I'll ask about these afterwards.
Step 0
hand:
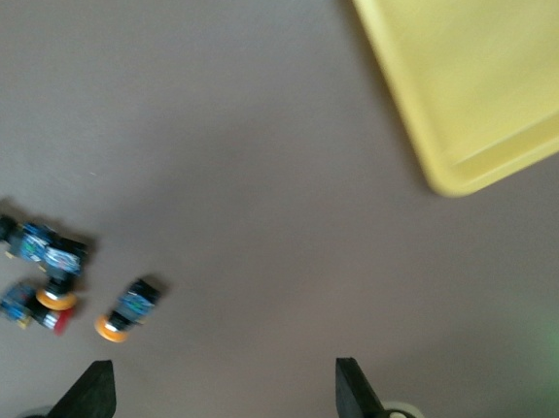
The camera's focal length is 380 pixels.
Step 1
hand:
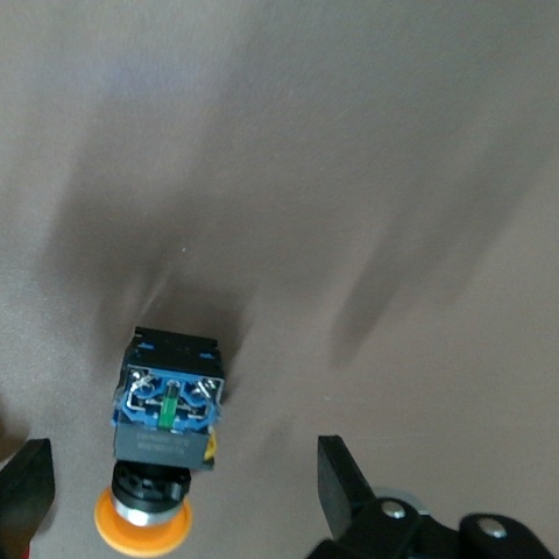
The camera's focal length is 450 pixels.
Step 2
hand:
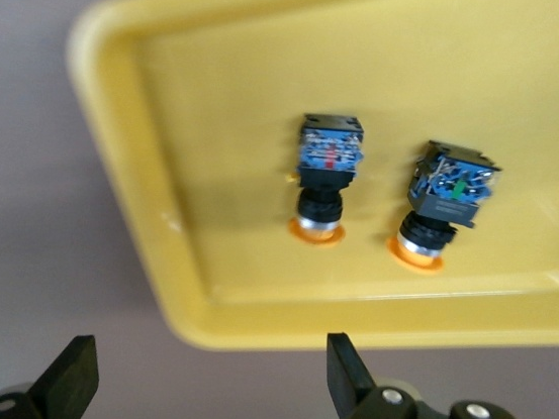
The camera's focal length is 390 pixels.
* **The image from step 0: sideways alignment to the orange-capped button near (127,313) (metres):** left 0.136
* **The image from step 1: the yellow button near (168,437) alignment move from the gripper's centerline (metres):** left 0.006, then up 0.006
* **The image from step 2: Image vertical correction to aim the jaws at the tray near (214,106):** up
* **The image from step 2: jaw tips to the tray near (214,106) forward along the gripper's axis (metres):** 0.103
